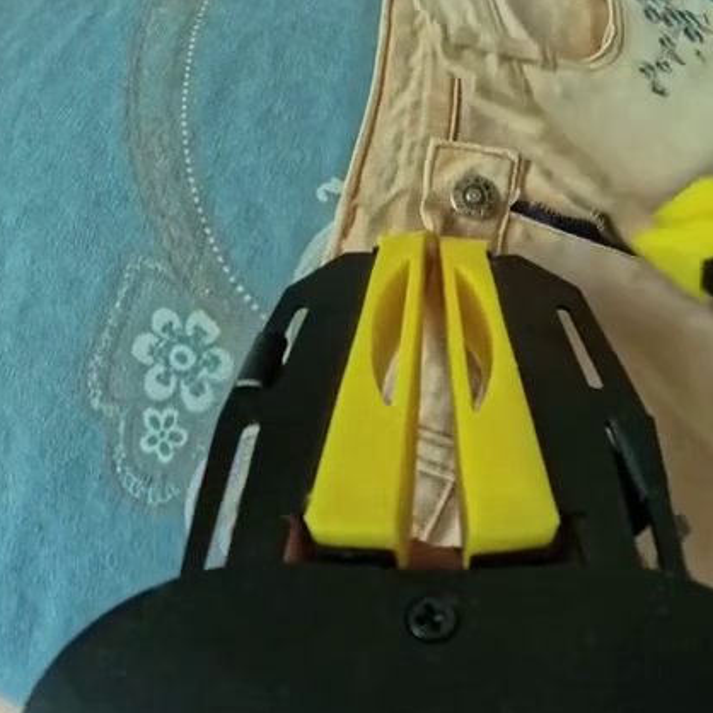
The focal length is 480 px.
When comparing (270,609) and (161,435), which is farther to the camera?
(161,435)

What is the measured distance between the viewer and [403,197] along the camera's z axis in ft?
0.81

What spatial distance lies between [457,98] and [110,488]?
0.941 feet

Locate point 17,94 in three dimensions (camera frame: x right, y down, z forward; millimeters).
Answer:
(-229, -153, 242)

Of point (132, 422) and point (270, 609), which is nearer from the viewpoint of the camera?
point (270, 609)

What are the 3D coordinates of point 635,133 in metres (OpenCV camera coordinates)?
(0.186, -0.144, 0.260)

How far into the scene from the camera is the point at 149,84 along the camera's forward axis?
0.25 m

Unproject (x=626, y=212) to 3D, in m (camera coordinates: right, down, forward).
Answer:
(0.164, -0.084, 0.252)

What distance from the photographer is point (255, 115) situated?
0.26 meters

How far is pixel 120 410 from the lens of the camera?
0.741 feet

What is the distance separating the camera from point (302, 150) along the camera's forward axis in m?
0.26

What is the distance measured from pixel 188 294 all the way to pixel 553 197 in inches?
8.24

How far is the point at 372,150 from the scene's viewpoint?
0.25m

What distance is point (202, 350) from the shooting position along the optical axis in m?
0.23

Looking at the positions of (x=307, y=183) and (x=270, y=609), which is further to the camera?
(x=307, y=183)

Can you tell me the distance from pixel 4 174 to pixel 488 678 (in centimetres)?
32.3

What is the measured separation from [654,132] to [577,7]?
117mm

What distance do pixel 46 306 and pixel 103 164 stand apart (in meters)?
0.09

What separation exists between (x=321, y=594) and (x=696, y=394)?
265 millimetres

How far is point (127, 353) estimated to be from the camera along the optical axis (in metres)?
0.23

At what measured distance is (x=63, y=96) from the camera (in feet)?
0.81
